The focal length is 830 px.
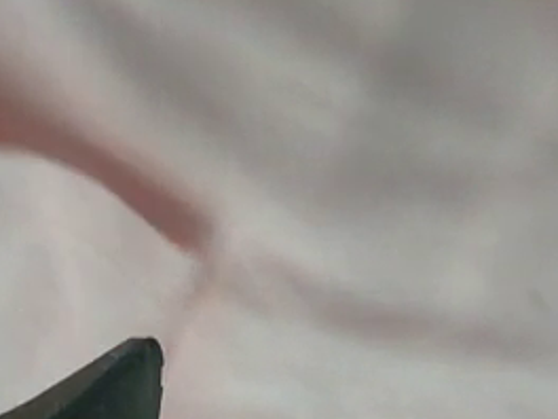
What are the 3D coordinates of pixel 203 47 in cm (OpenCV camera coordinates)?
(-1.7, -3.8, 20.3)

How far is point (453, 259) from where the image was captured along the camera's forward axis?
8.32 inches

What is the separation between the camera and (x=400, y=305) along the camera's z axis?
0.711ft

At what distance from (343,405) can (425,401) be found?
0.90 inches

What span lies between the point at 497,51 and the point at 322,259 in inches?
2.68

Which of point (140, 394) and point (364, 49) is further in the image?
point (364, 49)

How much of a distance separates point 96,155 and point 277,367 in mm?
73

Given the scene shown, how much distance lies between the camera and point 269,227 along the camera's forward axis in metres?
0.215

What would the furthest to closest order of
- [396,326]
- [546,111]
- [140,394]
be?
[396,326] → [546,111] → [140,394]

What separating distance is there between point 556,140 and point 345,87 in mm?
54

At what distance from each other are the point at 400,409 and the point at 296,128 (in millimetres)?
83

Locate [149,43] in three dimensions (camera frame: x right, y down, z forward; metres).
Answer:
(-0.031, -0.040, 0.206)

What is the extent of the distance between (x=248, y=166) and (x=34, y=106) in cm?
5.4

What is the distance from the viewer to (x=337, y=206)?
0.211m

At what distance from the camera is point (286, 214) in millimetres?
213

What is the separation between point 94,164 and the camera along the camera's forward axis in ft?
0.710

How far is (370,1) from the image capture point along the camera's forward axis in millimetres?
196

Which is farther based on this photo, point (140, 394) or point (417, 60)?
point (417, 60)

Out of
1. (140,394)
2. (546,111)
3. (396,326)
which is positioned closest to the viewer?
(140,394)

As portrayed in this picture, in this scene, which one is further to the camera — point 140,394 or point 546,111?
point 546,111

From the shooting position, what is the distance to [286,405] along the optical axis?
9.04 inches

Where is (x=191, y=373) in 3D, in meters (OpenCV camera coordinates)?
(-0.024, 0.045, 0.230)

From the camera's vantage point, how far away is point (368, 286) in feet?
0.709
